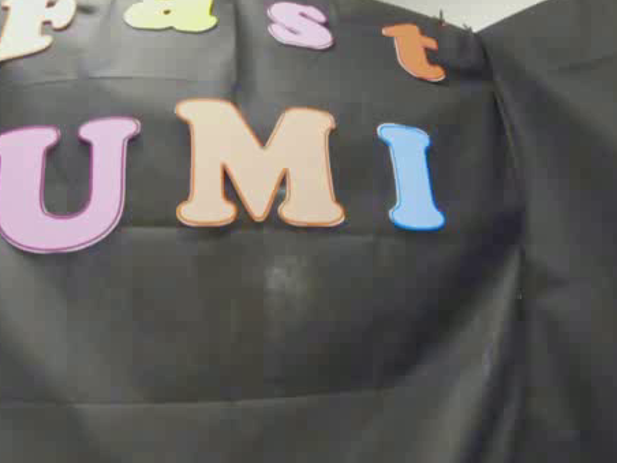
Please report how much more distance separates the camera from point column 576, row 89 than from point column 186, row 150. Use centimeters. Tell me briefly.
About 18.4 cm.
Please report how much more distance separates the camera from point column 451, row 92 than from point column 399, row 185. Use centimeters. Tell me briefly.
About 20.8 cm.
Please report how much more distance separates the camera from point column 564, row 191 than from point column 159, row 131. Use centimeters. Tell me briefly.
About 16.7 cm.
Given 42 cm, is point column 325, row 186 nearer the camera than that? Return a boolean.
False
